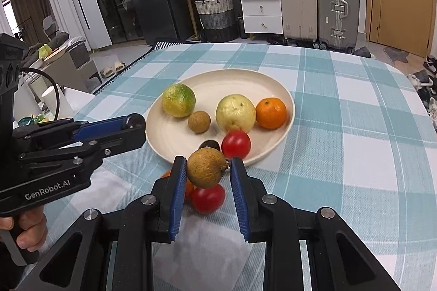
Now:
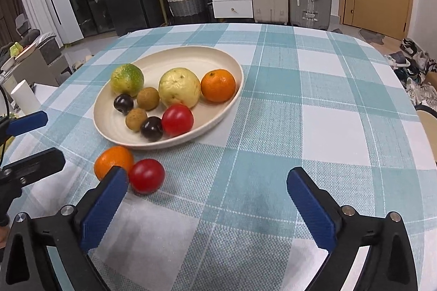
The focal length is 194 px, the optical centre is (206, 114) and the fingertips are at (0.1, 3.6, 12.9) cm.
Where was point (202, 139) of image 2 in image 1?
[257, 163]
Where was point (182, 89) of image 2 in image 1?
[241, 116]
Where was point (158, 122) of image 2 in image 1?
[216, 146]
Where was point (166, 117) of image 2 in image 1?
[226, 142]
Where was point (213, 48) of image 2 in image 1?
[259, 73]
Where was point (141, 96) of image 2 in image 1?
[193, 118]
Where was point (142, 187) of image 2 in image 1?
[203, 208]
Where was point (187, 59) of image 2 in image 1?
[236, 81]
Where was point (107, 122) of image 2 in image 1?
[159, 140]
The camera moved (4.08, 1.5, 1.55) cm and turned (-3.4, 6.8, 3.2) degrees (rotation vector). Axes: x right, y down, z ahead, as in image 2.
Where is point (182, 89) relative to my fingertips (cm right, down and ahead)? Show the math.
Match in image 1: (241, 116)
Lens distortion: small
Without the rotation = (241, 116) rotated by (3.4, -6.8, -3.2) degrees = (217, 103)
Disparity in x = 217 - 182 = 35 px
Pixels from centre = 217 - 206 = 11 px
Depth = (focal length × move right - pixels from centre × move ahead) / disparity = (194 × 4.08 - 11 × 1.55) / 35 = (791.52 - 17.05) / 35 = 774.47 / 35 = 22.1 cm
Right of the camera = (x - centre x) × depth / focal length = (182 - 206) × 22.1 / 194 = -2.7 cm
Down from the camera = (y - centre y) × depth / focal length = (89 - 114) × 22.1 / 194 = -2.8 cm
Offset = (right, down, depth) - fingertips = (-2.7, -2.8, 22.1) - (0.1, 3.6, 12.9) = (-2.8, -6.4, 9.2) cm
Between the fingers? no
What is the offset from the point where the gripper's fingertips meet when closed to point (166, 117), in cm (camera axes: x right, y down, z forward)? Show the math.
Match in image 1: (226, 142)
Lens distortion: small
Without the rotation = (226, 142) rotated by (3.4, -6.8, -3.2) degrees = (204, 130)
Disparity in x = 204 - 166 = 38 px
Pixels from centre = 204 - 206 = -2 px
Depth = (focal length × move right - pixels from centre × move ahead) / disparity = (194 × 4.08 - (-2) × 1.55) / 38 = (791.52 - (-3.1)) / 38 = 794.62 / 38 = 20.9 cm
Right of the camera = (x - centre x) × depth / focal length = (166 - 206) × 20.9 / 194 = -4.3 cm
Down from the camera = (y - centre y) × depth / focal length = (117 - 114) × 20.9 / 194 = 0.3 cm
Offset = (right, down, depth) - fingertips = (-4.3, 0.3, 20.9) - (0.1, 3.6, 12.9) = (-4.4, -3.3, 8.0) cm
Between the fingers? no
